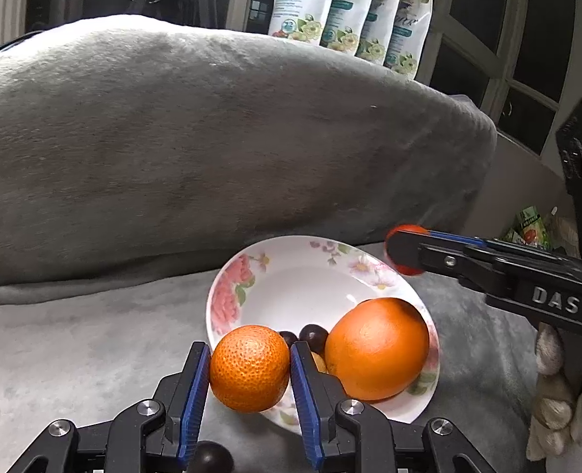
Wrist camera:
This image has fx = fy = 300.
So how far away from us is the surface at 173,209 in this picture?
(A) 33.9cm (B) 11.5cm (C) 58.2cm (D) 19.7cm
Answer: (D) 19.7cm
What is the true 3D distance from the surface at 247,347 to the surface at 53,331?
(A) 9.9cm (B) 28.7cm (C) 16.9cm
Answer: (C) 16.9cm
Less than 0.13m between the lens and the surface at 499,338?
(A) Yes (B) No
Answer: (B) No
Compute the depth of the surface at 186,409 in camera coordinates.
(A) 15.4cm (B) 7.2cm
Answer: (B) 7.2cm
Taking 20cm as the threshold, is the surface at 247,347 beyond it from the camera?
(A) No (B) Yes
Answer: (A) No
